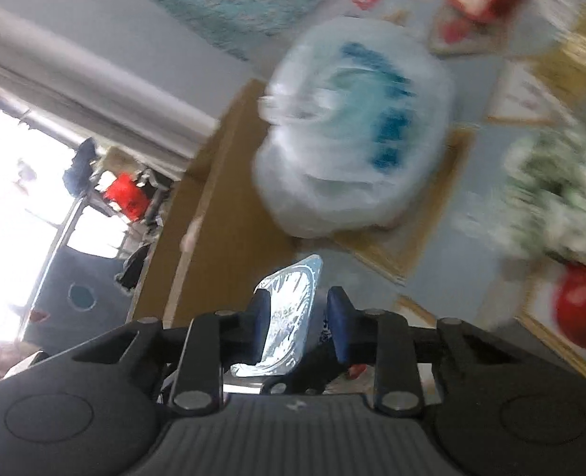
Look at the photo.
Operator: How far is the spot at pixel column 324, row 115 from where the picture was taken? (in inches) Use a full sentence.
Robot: Measured from the camera, the spot at pixel column 324, row 115 is 9.5 inches away.
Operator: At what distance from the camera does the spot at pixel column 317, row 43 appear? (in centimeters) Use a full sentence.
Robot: In this image, the depth of the spot at pixel column 317, row 43 is roughly 28.9 centimeters.
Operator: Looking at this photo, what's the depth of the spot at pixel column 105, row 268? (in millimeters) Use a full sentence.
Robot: The spot at pixel column 105, row 268 is at a depth of 2315 millimeters.
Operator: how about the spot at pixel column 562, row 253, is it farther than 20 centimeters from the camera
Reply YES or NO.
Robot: NO
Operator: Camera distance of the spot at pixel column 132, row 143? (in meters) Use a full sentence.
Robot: The z-distance from the camera to the spot at pixel column 132, row 143 is 1.609 meters.
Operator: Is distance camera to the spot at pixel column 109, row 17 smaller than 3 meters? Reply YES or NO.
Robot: YES
